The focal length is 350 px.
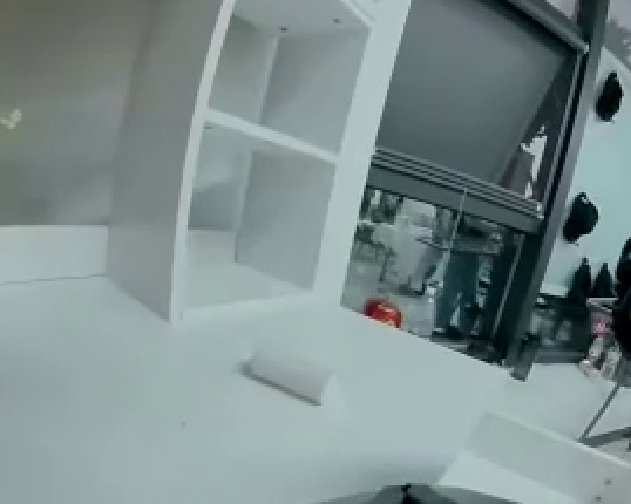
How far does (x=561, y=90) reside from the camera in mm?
1243

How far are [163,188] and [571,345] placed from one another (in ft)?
6.751

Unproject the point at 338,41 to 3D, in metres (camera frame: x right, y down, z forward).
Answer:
(0.028, -0.379, 0.604)

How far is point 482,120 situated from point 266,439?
138.3 cm

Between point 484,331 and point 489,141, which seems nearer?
point 489,141

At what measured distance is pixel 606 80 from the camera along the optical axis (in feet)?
4.232

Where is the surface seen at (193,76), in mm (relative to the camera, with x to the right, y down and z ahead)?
(-145, -204, 405)

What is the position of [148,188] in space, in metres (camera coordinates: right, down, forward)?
(-0.217, -0.085, 0.463)

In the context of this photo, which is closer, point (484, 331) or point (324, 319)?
point (324, 319)

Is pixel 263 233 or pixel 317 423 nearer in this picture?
pixel 317 423

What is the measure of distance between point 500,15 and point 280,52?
1050 millimetres

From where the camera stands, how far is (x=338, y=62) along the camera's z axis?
60.5 cm

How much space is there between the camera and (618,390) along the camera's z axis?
1212 mm

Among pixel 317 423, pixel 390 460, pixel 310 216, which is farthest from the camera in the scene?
pixel 310 216

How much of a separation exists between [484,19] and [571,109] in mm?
518

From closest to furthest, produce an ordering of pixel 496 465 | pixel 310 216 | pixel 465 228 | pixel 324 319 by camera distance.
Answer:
pixel 496 465, pixel 324 319, pixel 310 216, pixel 465 228

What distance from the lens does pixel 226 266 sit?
2.400ft

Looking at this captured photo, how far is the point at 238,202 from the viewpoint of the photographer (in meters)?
0.769

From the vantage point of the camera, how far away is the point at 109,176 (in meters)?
0.757

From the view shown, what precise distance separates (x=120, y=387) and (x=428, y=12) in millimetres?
1398

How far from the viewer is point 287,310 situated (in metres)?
0.550

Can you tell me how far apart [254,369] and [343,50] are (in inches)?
21.53

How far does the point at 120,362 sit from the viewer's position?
32.0cm
